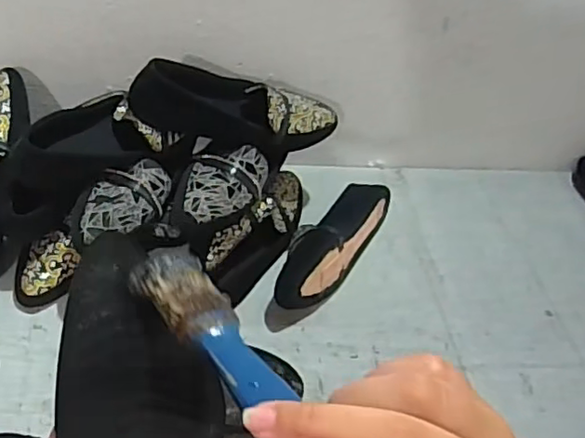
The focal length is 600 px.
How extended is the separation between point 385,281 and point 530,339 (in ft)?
0.581

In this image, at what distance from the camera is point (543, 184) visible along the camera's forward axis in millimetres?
973

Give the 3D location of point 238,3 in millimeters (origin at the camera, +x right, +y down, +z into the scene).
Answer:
(-65, -241, 680)

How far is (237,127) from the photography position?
67.4cm

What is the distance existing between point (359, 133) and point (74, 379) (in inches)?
27.41

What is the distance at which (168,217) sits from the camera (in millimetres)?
668

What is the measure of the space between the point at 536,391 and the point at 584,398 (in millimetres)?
55

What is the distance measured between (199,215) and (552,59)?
1.670 ft

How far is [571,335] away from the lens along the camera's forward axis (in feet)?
2.673

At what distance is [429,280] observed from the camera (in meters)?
0.823

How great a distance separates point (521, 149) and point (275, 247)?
1.328ft

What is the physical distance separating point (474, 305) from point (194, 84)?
17.52 inches

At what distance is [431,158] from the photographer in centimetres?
94.3

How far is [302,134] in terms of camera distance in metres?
0.702

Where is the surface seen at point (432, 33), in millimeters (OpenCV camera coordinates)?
(153, -219, 771)

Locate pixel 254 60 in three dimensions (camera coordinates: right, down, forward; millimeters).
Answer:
(-53, -194, 749)

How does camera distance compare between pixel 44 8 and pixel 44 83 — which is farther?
pixel 44 83

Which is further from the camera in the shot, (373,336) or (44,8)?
(373,336)

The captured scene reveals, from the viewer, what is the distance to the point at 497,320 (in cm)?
80.4

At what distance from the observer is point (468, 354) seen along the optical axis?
2.486ft
